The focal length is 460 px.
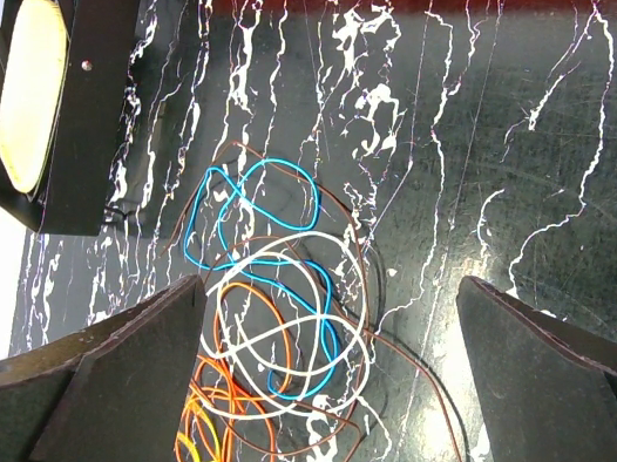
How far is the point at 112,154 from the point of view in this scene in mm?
435

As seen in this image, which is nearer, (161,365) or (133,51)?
(161,365)

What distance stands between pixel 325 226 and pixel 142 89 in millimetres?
269

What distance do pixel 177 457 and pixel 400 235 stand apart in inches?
10.63

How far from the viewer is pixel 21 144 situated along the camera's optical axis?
1.802 ft

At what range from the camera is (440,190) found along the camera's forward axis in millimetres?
239

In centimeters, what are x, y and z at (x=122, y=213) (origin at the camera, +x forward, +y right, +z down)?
(45.7, -18.0, -1.7)

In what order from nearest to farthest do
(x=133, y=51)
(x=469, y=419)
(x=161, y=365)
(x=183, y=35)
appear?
(x=161, y=365) → (x=469, y=419) → (x=183, y=35) → (x=133, y=51)

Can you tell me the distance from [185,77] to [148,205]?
12.0 centimetres

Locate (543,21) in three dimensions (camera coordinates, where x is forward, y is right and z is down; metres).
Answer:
(0.208, 0.111, -0.099)

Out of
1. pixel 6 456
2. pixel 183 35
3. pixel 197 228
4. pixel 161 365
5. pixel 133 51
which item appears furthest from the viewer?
pixel 133 51

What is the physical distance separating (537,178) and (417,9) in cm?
12.0

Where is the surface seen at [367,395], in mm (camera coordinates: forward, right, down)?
(263, 34, 95)

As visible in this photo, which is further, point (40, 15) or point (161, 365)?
point (40, 15)

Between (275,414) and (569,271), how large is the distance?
0.662 ft

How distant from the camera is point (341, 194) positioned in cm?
28.2

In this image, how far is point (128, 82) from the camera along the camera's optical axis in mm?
468

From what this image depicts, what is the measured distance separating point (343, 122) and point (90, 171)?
10.22 inches

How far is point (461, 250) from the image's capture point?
0.230 metres

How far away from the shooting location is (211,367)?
0.357 meters

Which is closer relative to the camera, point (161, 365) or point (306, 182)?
point (161, 365)

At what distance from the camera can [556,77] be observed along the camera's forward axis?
0.666 ft

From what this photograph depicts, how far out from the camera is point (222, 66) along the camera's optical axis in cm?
36.8
